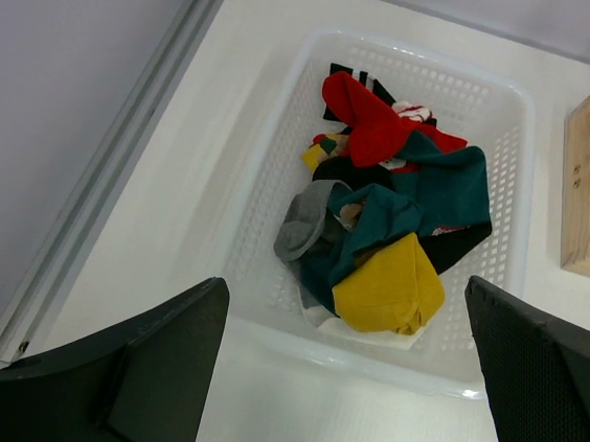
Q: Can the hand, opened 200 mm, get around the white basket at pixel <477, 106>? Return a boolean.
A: false
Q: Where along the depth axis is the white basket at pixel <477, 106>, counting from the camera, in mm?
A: 476 mm
